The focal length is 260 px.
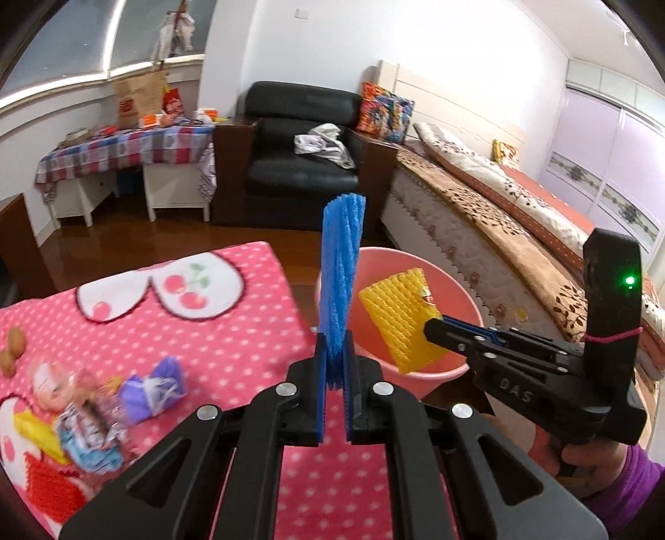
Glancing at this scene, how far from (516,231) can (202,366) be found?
36.83 inches

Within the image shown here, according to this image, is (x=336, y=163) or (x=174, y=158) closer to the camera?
(x=174, y=158)

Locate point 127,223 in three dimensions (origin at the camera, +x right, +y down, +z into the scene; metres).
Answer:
(-1.223, -0.301, 1.133)

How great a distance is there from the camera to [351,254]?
10.7 cm

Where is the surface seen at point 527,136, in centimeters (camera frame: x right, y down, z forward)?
(197.6, -139.8, 175.9)

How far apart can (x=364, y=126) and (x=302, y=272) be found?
100.6cm

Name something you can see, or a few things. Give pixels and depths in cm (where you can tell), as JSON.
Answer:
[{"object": "purple packet", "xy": [156, 386], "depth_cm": 16.6}, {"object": "blue foam net", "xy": [341, 270]}, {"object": "bench", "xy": [249, 299], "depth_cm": 29.2}, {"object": "bed", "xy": [520, 216], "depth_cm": 77.8}]

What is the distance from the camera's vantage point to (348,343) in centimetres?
10.3

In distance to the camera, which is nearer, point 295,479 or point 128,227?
point 295,479

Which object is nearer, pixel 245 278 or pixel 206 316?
pixel 206 316

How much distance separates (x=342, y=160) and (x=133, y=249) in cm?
118.5

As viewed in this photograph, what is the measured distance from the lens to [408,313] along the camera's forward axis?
0.640 ft

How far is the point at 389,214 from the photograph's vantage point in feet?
4.357

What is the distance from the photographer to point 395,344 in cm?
18.8

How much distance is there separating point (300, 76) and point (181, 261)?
1716 millimetres

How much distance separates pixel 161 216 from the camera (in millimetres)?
1236

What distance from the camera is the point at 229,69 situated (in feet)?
3.813

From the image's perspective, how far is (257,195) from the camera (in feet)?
3.843
